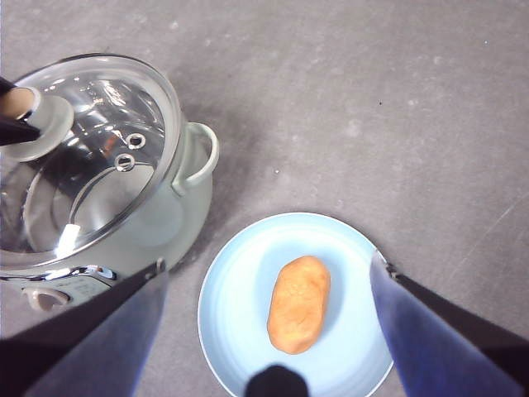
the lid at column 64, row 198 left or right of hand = left
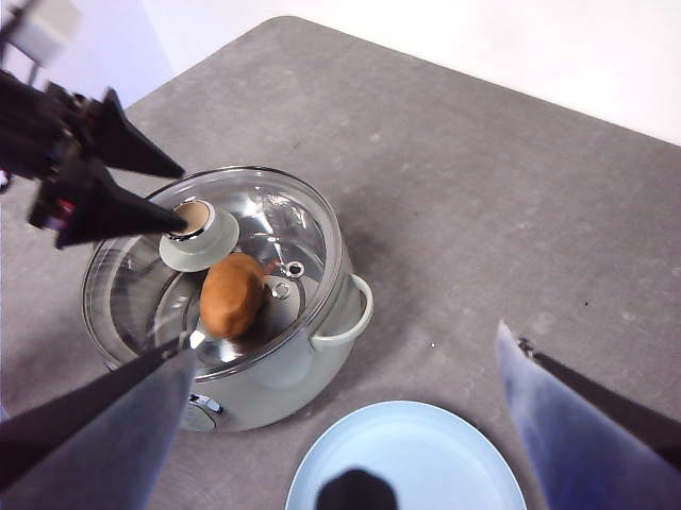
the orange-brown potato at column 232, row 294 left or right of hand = left
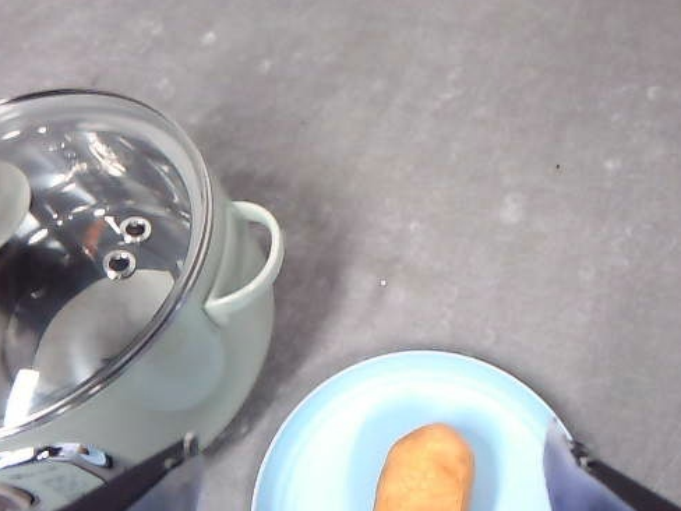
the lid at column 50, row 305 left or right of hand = left
